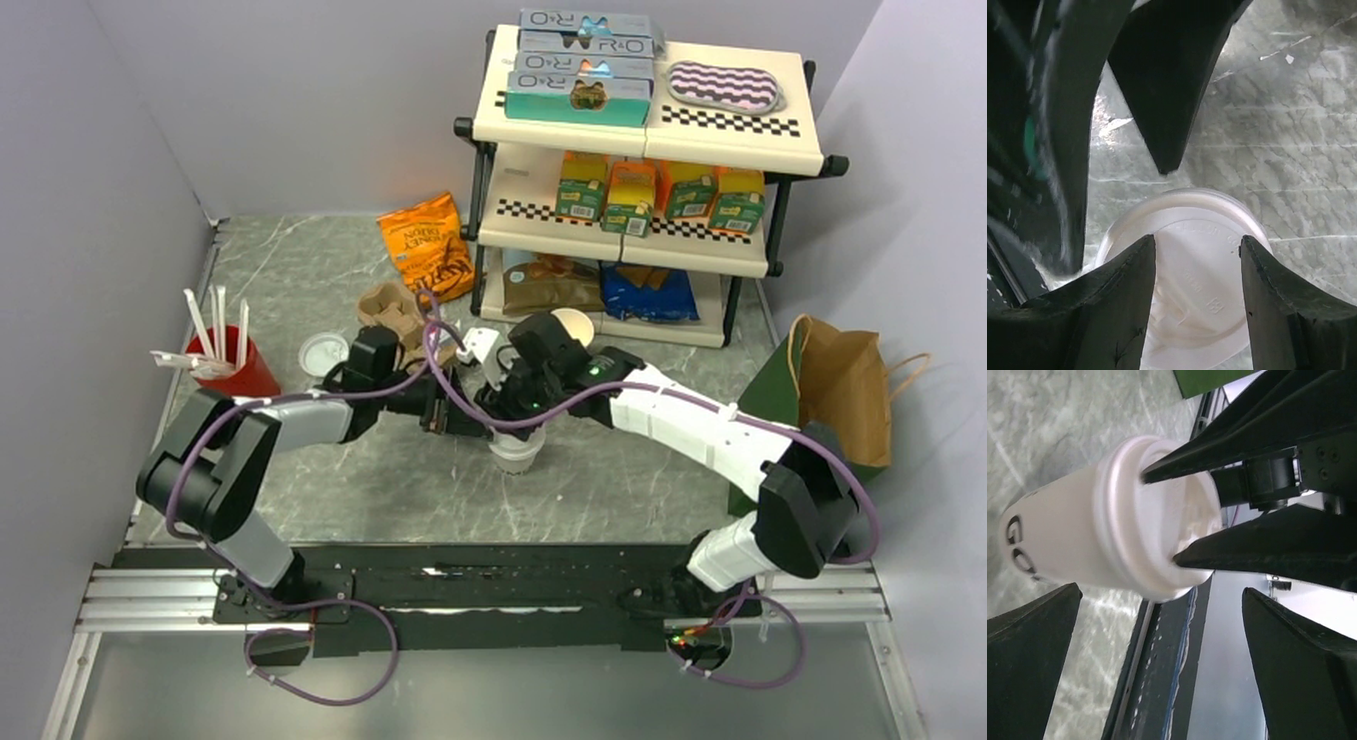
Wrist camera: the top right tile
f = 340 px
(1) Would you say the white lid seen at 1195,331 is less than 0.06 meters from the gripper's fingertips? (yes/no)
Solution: Yes
